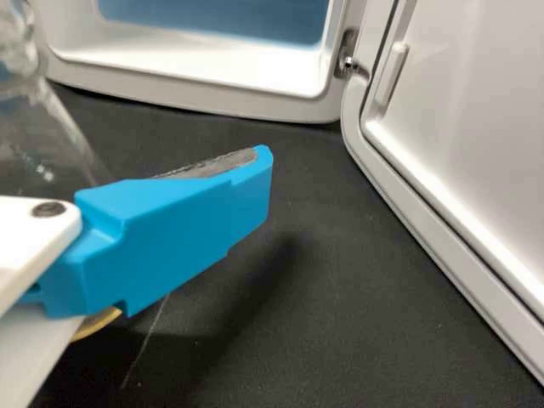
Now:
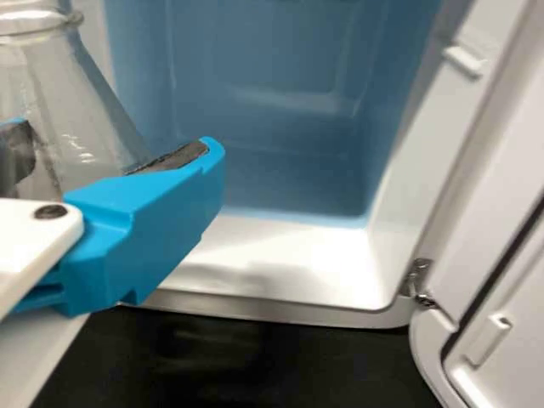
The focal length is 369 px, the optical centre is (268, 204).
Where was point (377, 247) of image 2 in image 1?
[324, 54]
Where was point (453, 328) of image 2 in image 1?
[368, 81]
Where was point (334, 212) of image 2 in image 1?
[293, 42]
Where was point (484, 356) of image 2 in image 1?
[388, 91]
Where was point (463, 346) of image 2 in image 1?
[373, 90]
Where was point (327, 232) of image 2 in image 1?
[283, 53]
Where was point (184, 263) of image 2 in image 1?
[142, 58]
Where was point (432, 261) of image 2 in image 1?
[357, 30]
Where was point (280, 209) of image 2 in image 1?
[243, 38]
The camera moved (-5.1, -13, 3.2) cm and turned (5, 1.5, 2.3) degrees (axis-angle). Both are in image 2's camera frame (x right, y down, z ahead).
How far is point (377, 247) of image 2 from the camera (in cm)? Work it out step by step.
In image 1: (324, 54)
Lens distortion: small
With the camera's turn undone = (324, 54) rotated by (-5, -1.5, -2.3) degrees = (307, 89)
Shift in y = 89 − 247 = -158 px
Pixels from centre = 89 − 204 = -115 px
Depth = (focal length × move down − pixels from centre × move ahead) ÷ shift = (369 × (-13) − (-115) × 3.2) ÷ (-158) = (-4797 − (-368)) ÷ (-158) = -4429 ÷ (-158) = 28.0 cm
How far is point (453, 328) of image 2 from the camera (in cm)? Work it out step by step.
In image 1: (368, 81)
Lens distortion: small
With the camera's turn undone = (368, 81) rotated by (-5, -1.5, -2.3) degrees = (351, 113)
Shift in y = 113 − 328 = -215 px
Pixels from centre = 113 − 204 = -91 px
Depth = (focal length × move down − pixels from centre × move ahead) ÷ shift = (369 × (-13) − (-91) × 3.2) ÷ (-215) = (-4797 − (-291.2)) ÷ (-215) = -4505.8 ÷ (-215) = 21.0 cm
